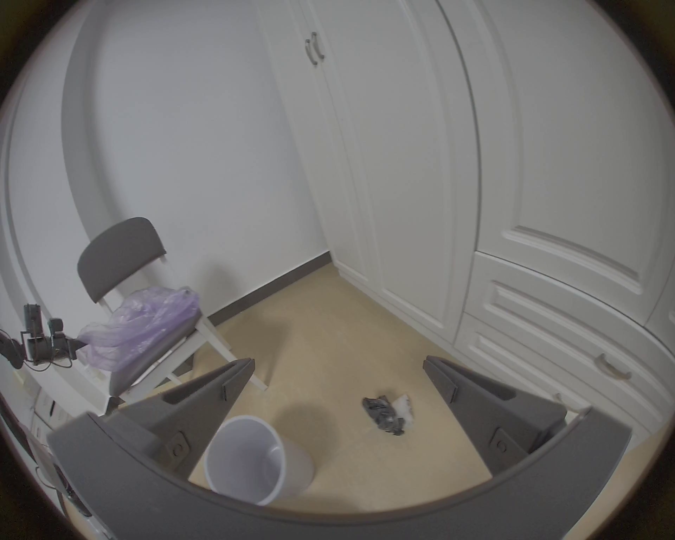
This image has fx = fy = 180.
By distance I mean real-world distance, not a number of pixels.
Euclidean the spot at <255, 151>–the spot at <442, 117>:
38 inches.
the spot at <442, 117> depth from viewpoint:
9 inches.
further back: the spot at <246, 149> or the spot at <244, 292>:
The spot at <244, 292>.
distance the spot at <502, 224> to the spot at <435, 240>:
7 inches.
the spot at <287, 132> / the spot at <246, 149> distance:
10 inches.
